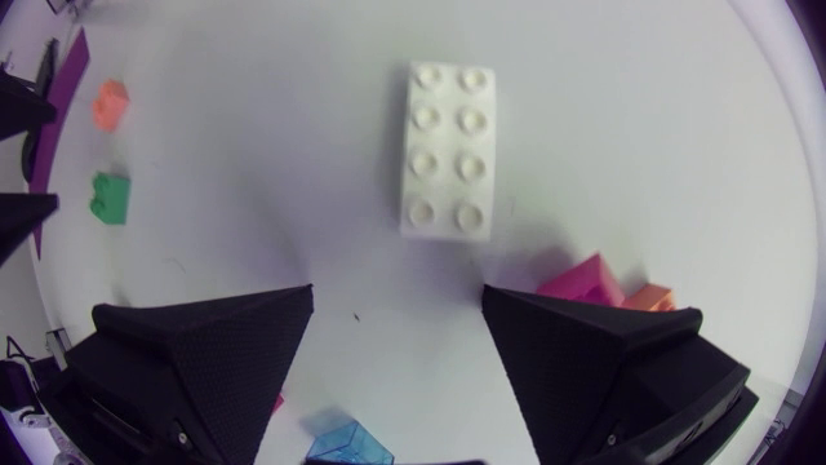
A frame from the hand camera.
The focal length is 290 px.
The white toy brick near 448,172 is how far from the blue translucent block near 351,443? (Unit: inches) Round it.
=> 5 inches.
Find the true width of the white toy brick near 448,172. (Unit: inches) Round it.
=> 1 inch.
